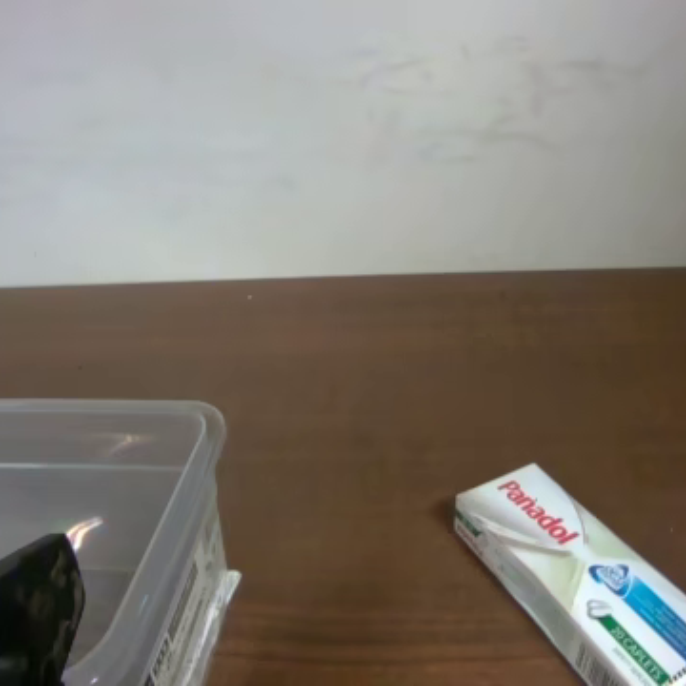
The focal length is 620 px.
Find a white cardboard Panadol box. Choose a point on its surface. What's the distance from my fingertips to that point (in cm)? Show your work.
Where the fingertips would meet: at (376, 567), depth ≈ 9.5 cm
White cardboard Panadol box: at (593, 584), depth ≈ 25.6 cm
Forward = object depth − fingertip depth = 25.6 − 9.5 = 16.1 cm
Right of the fingertips ≈ 9.0 cm
Down from the fingertips ≈ 6.6 cm
Distance = √(forward² + right² + down²) = √(16.1² + 9.0² + 6.6²) = 19.6 cm
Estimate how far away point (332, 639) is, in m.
0.27
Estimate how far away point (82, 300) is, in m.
0.60
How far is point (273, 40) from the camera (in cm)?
52.3
